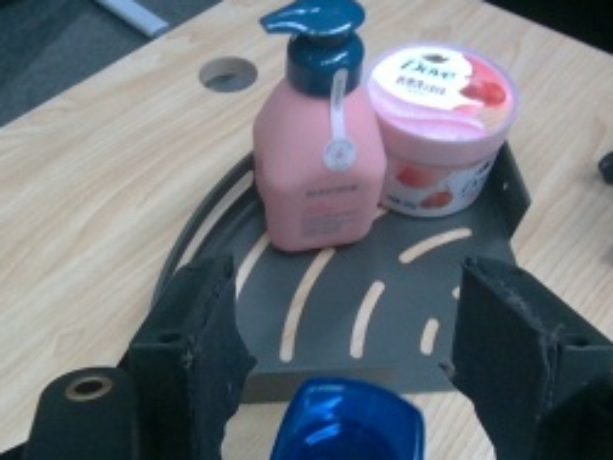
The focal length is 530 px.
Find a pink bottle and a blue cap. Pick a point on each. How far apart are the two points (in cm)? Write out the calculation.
Pink bottle: pixel (319, 152), depth ≈ 27.1 cm
Blue cap: pixel (346, 456), depth ≈ 11.1 cm
Offset in the image plane ≈ 10.3 cm
Depth offset = 27.1 − 11.1 = 16.0 cm
Total distance = √(offset in the image plane² + depth offset²) = √(10.3² + 16.0²) = 19.0 cm
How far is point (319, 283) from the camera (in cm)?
33.2
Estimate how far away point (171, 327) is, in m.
0.08
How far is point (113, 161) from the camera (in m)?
0.39
